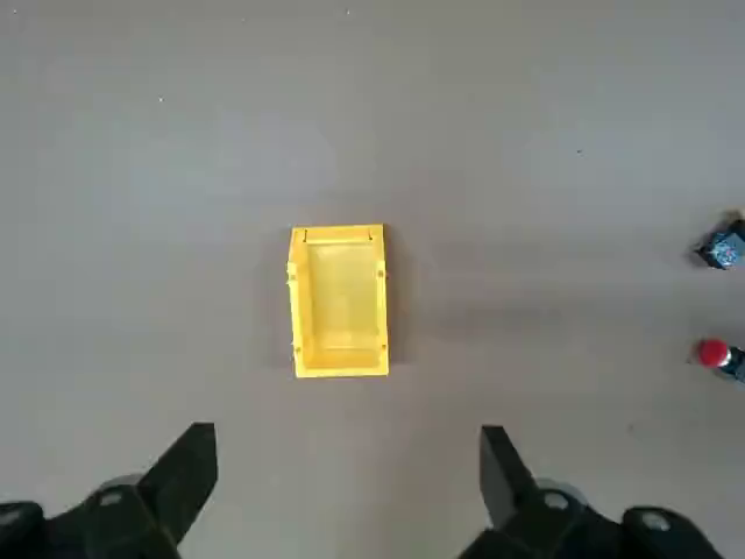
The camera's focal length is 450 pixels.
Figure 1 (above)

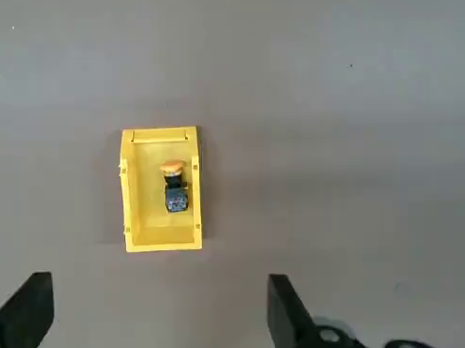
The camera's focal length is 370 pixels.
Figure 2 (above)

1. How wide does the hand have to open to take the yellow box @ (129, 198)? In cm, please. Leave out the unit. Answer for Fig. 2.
11.7
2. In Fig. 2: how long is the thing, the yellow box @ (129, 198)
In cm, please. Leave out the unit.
18.6
